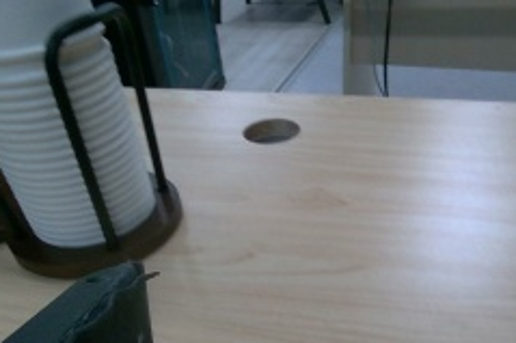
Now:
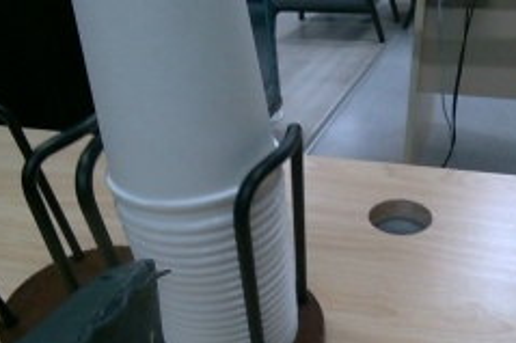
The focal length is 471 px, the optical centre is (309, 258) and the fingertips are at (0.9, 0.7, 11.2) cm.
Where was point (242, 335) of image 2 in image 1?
[83, 197]
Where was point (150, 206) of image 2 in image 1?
out of view
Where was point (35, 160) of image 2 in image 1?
out of view
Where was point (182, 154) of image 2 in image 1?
out of view
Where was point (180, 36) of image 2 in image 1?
out of view
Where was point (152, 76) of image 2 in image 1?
out of view
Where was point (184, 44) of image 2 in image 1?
out of view
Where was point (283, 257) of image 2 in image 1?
[118, 129]
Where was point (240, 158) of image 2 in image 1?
[47, 16]
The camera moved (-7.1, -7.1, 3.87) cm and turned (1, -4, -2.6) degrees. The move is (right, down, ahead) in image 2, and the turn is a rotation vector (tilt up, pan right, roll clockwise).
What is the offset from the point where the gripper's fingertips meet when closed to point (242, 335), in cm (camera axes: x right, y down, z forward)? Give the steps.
Same point in image 1: (83, 197)
Lens distortion: small
Corrected for the turn = (83, 197) rotated by (-1, 4, 2.6) degrees = (125, 198)
Shift in y = 198 − 335 = -137 px
Pixels from centre = 198 − 258 = -60 px
Depth = (focal length × move down − pixels from centre × move ahead) ÷ shift = (471 × (-7.1) − (-60) × 3.87) ÷ (-137) = (-3344.1 − (-232.2)) ÷ (-137) = -3111.9 ÷ (-137) = 22.7 cm
Right of the camera = (x − centre x) × depth ÷ focal length = (242 − 309) × 22.7 ÷ 471 = -3.2 cm
Down from the camera = (y − centre y) × depth ÷ focal length = (335 − 258) × 22.7 ÷ 471 = 3.7 cm
From the fingertips = (right, down, depth) − fingertips = (-3.2, 3.7, 22.7) − (0.9, 0.7, 11.2) = (-4.1, 3.0, 11.5) cm
Between the fingers? no
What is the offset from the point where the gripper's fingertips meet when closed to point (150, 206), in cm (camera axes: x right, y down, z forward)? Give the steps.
Same point in image 1: out of view, so can't triangulate
Estimated depth ≈ 18.0 cm
Right of the camera = (x − centre x) × depth ÷ focal length = (150 − 309) × 18.0 ÷ 471 = -6.1 cm
Down from the camera = (y − centre y) × depth ÷ focal length = (206 − 258) × 18.0 ÷ 471 = -2.0 cm
From the fingertips = (right, down, depth) − fingertips = (-6.1, -2.0, 18.0) − (0.9, 0.7, 11.2) = (-7.0, -2.7, 6.8) cm
Between the fingers? no
